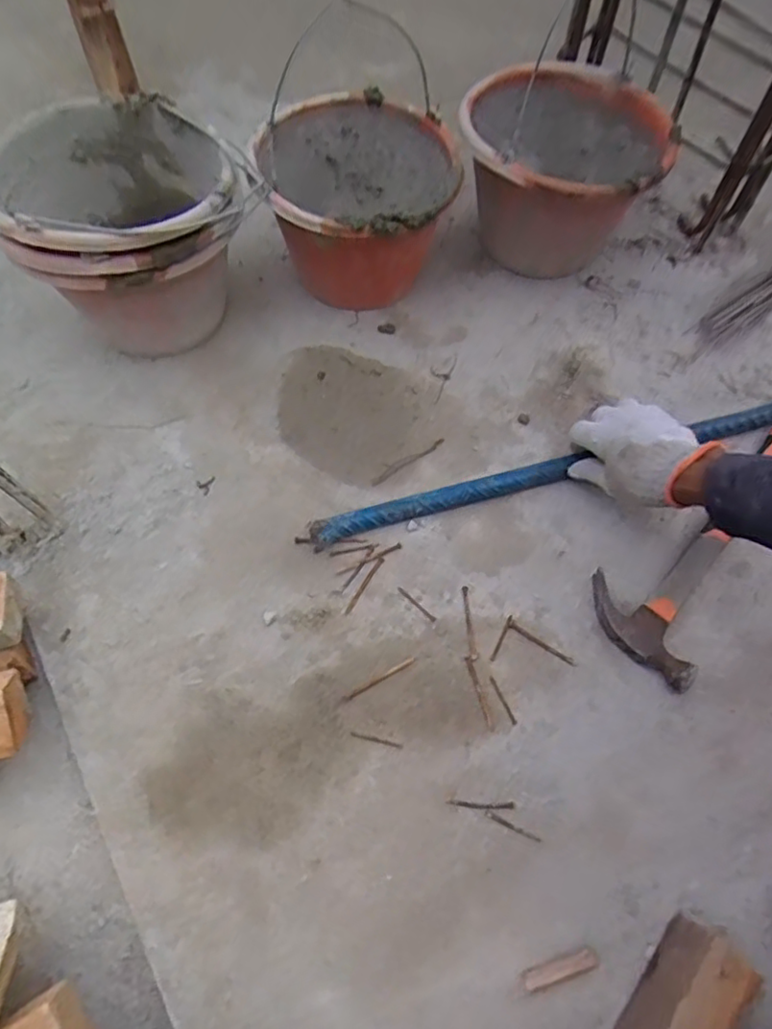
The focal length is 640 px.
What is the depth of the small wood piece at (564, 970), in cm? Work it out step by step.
Opposite edges: (521, 984), (597, 954)
Physical size ≈ 6.3 cm
Size in the image = sqrt((597 - 521)^2 + (984 - 954)^2) = 82 px
Depth = focal length * physical size / size in the image = 640 * 6.3 / 82 = 49.2 cm
